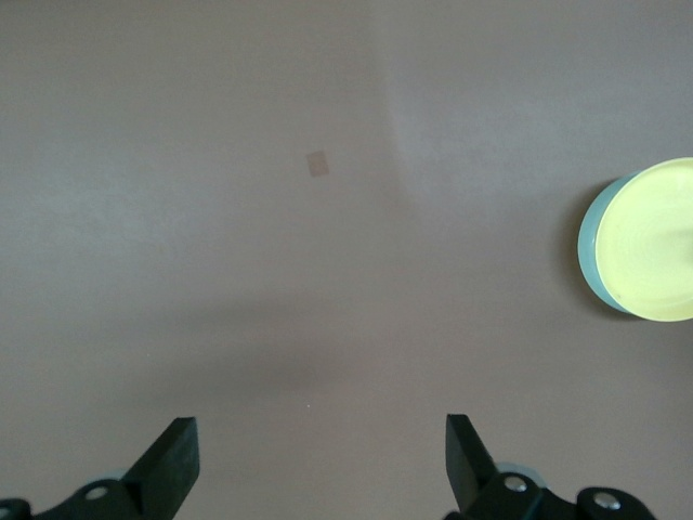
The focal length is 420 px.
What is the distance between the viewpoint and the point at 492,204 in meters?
0.52

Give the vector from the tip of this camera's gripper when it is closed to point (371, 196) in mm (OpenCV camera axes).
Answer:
(38, -148, 363)

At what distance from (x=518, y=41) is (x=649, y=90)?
167mm

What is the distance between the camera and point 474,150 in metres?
0.52

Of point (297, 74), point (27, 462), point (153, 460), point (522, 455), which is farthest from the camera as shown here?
point (27, 462)

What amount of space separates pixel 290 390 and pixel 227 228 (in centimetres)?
22.9

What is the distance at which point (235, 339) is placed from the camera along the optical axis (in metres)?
0.56

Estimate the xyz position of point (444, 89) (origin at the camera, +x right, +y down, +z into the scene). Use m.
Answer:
(0.115, -0.214, 0.509)

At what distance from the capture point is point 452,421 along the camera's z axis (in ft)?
0.47

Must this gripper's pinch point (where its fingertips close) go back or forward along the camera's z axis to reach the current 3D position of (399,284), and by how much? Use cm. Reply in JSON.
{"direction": "forward", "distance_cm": 37.3}

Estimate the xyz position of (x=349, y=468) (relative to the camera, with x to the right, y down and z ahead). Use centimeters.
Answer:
(-0.1, 27.6, 56.6)

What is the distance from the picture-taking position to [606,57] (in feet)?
1.63

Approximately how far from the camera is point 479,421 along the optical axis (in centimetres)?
55.0

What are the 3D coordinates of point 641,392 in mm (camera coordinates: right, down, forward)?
(376, 165, 536)

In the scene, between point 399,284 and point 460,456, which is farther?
point 399,284

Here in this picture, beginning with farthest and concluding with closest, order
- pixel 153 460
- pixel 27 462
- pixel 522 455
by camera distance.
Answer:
1. pixel 27 462
2. pixel 522 455
3. pixel 153 460

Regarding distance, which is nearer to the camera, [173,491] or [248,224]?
[173,491]

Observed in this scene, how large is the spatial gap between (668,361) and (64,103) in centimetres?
84.1

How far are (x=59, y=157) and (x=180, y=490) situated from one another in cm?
56.2

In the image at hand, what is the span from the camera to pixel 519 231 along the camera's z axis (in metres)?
0.52

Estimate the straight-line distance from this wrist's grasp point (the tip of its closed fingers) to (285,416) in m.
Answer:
0.43

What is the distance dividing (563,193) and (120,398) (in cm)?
64.2

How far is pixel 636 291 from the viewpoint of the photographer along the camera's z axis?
509mm

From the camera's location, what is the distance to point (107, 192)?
54.4 centimetres

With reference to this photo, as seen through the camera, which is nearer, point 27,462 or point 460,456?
point 460,456

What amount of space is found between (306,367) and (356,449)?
130 mm

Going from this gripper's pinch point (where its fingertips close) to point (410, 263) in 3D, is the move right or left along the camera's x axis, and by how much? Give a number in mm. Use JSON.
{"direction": "right", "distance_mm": 88}
